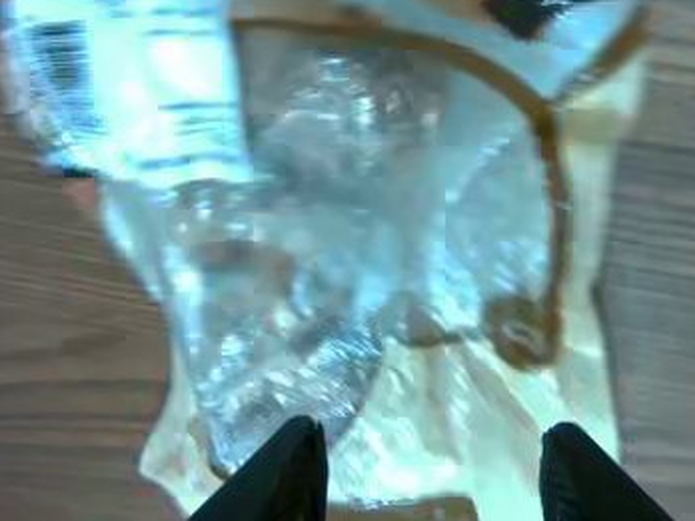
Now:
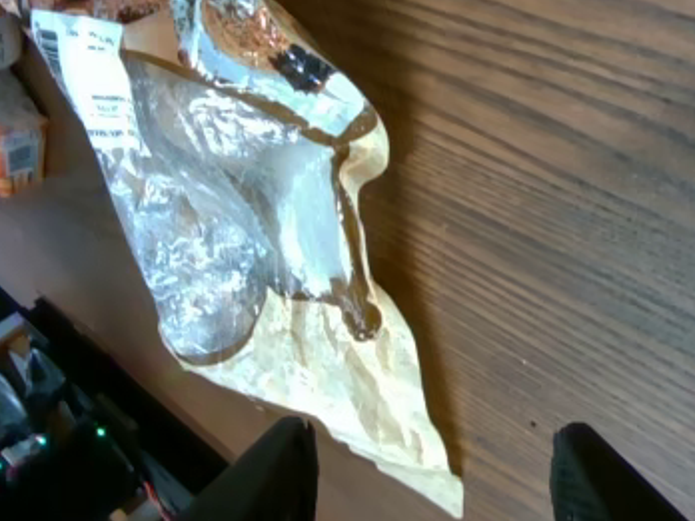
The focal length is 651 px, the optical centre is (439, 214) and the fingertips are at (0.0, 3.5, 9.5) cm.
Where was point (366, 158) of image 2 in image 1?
[597, 116]
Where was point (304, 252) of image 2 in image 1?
[450, 276]
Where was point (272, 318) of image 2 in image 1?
[393, 381]
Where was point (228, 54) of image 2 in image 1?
out of view
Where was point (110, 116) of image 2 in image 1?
[184, 133]
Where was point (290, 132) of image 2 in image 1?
[484, 103]
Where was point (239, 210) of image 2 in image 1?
[368, 236]
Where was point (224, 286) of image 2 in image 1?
[315, 358]
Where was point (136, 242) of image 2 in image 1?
[185, 324]
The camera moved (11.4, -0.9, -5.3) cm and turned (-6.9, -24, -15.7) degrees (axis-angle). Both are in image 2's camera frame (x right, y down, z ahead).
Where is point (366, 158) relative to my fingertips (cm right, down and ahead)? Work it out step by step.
Match in image 1: (597, 116)
Lens distortion: small
With the camera's turn undone = (597, 116) rotated by (6.9, 24, 15.7) degrees = (989, 104)
Parallax in x = 989 - 366 = 623 px
Pixels from centre = 989 - 439 = 550 px
Depth = (focal length * move right - pixels from centre * move ahead) / parallax = (651 * 11.4 - 550 * (-5.3)) / 623 = (7421.4 - (-2915)) / 623 = 10336.4 / 623 = 16.6 cm
Right of the camera = (x - centre x) * depth / focal length = (366 - 439) * 16.6 / 651 = -1.9 cm
Down from the camera = (y - centre y) * depth / focal length = (158 - 214) * 16.6 / 651 = -1.4 cm
Offset = (right, down, depth) - fingertips = (-1.9, -1.4, 16.6) - (0.0, 3.5, 9.5) = (-1.9, -4.9, 7.1) cm
Between the fingers? no
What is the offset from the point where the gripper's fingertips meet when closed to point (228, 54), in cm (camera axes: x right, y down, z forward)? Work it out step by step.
Match in image 1: out of view, so can't triangulate
Estimated depth ~ 15.9 cm
Right of the camera = (x - centre x) * depth / focal length = (228 - 439) * 15.9 / 651 = -5.2 cm
Down from the camera = (y - centre y) * depth / focal length = (54 - 214) * 15.9 / 651 = -3.9 cm
Offset = (right, down, depth) - fingertips = (-5.2, -3.9, 15.9) - (0.0, 3.5, 9.5) = (-5.2, -7.4, 6.4) cm
Between the fingers? no
